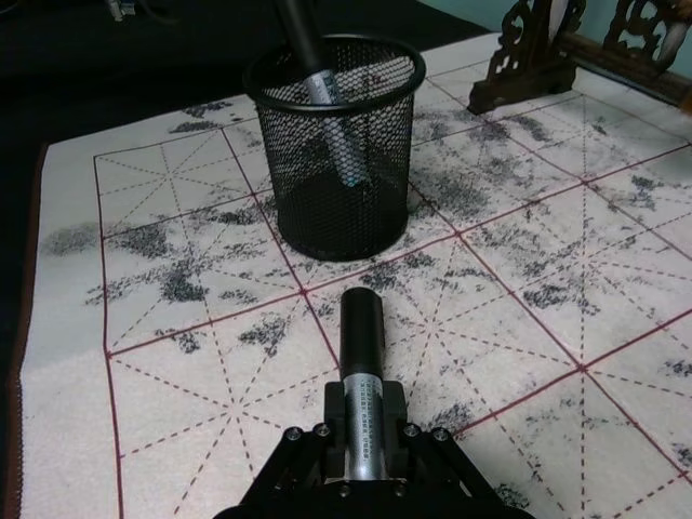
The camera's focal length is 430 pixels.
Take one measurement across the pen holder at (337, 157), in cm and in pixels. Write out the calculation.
True size ≈ 12.4 cm
Edge pixels: (325, 37), (377, 252)
Apparent size = √((377 − 325)² + (252 − 37)²) = 221 px
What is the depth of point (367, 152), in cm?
20.1
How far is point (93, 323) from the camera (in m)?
0.223
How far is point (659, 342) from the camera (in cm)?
20.1
